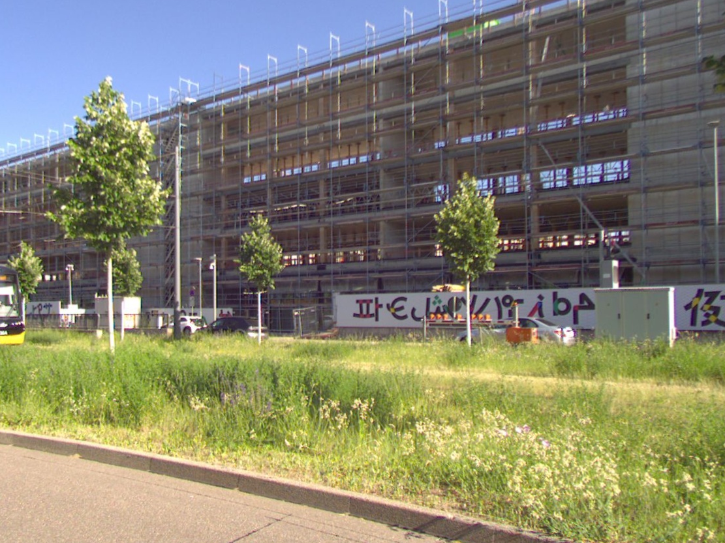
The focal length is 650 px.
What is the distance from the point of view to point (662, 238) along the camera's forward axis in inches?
1577

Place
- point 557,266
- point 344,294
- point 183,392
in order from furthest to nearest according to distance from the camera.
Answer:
point 344,294 > point 557,266 > point 183,392

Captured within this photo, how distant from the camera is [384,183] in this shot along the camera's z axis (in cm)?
4963

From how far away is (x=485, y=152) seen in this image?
45390 mm

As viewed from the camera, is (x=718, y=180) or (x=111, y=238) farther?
(x=718, y=180)

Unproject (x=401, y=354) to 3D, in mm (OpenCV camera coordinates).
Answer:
(1208, 2691, 22198)

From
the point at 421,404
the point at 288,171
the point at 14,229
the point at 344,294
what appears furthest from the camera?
the point at 14,229

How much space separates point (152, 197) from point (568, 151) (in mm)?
39163

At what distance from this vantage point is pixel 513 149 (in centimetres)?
4458

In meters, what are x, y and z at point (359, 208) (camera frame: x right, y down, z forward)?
(-0.37, -4.62, 50.31)

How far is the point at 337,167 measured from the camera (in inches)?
2255

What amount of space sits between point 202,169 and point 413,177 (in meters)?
22.2

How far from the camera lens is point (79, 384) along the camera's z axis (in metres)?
8.14

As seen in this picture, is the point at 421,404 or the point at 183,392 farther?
the point at 421,404

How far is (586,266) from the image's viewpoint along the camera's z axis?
132ft

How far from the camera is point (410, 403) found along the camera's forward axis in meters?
9.26

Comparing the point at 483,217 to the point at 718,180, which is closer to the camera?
the point at 483,217

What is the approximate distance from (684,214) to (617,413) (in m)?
33.5

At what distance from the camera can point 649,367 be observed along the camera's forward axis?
1573 centimetres

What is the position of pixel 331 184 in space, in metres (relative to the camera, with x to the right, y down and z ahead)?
(-2.50, -6.33, 49.53)

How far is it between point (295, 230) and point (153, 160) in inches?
1569

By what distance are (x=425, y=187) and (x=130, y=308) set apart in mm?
28163

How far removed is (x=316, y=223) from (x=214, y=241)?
10.2 meters
